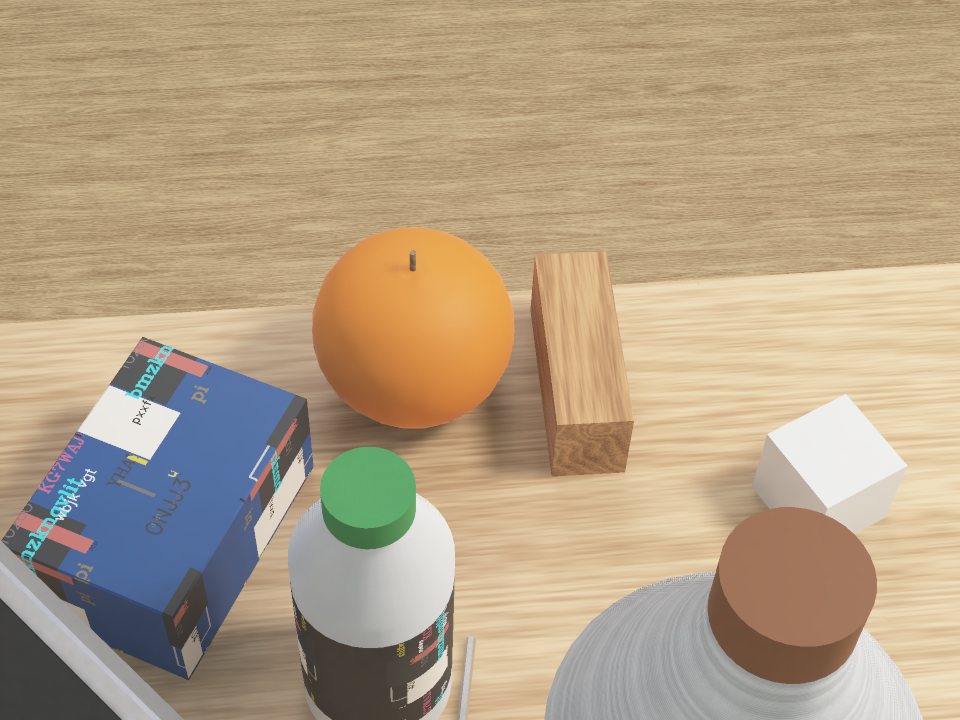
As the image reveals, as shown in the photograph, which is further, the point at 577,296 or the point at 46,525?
the point at 577,296

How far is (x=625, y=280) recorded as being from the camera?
6.040ft

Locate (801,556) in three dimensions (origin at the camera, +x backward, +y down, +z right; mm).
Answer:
(-325, 38, 61)

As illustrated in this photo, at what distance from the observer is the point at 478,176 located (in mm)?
1924

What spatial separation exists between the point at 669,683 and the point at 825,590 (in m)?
0.04

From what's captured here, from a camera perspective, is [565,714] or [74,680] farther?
[74,680]

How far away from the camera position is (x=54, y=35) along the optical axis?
203.9 centimetres

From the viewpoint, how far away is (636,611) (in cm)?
38.0

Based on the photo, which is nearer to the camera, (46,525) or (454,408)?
(46,525)

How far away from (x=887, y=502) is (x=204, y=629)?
27.3cm

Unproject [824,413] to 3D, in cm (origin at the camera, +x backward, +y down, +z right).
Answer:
(-67.6, 2.1, 13.7)

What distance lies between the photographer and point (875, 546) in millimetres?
686

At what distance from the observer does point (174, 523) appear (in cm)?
62.6

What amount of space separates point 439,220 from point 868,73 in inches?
22.19

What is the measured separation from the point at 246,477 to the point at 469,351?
99 millimetres

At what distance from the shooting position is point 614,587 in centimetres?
67.2

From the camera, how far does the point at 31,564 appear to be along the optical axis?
61.9 centimetres
